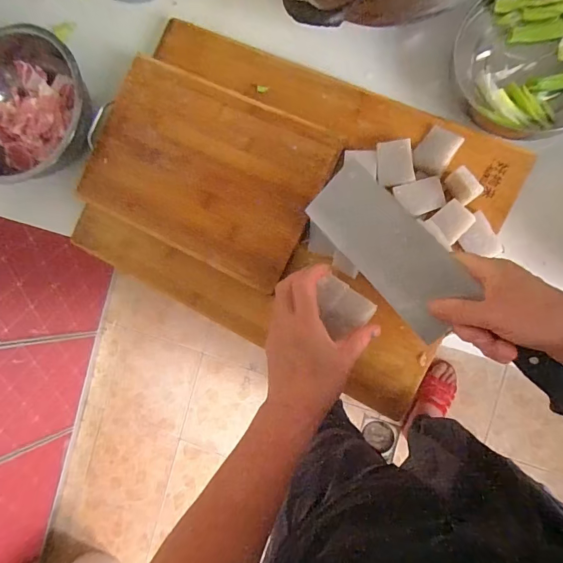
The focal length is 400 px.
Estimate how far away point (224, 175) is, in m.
0.460
